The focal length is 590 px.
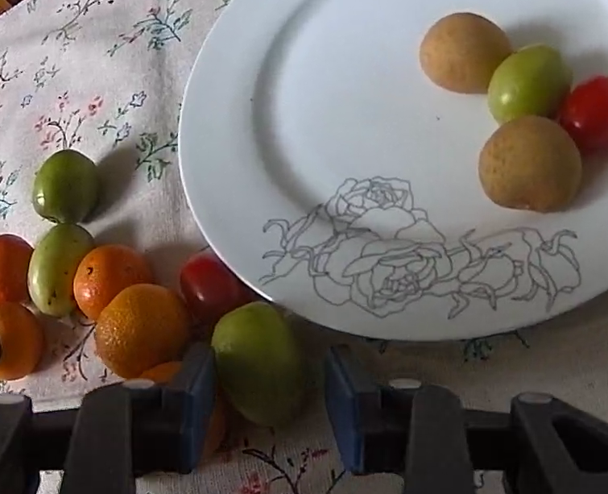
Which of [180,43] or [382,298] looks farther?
[180,43]

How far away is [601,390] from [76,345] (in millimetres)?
190

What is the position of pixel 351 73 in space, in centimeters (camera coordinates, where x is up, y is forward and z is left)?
(6.5, 22.0, -1.8)

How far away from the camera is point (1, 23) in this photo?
1.215ft

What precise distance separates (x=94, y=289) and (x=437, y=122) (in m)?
0.132

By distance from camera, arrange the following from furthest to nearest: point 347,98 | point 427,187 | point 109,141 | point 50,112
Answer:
point 50,112
point 109,141
point 347,98
point 427,187

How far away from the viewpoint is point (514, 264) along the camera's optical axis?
6.24 inches

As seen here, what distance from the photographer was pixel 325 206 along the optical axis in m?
0.199

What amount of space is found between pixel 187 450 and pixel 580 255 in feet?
0.369

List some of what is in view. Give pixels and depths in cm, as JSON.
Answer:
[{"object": "green fruit", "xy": [258, 361], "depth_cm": 14.7}]

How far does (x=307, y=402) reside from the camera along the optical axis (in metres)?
0.177

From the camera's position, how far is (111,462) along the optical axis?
0.072m

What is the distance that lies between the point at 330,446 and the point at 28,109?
0.859 ft

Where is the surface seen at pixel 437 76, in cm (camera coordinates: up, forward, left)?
(5.6, 19.0, -4.5)

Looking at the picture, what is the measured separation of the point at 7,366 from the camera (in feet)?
0.712

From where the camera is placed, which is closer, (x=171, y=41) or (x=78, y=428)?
(x=78, y=428)

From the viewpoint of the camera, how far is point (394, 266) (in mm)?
174

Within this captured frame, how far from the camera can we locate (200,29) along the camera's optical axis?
0.277 meters
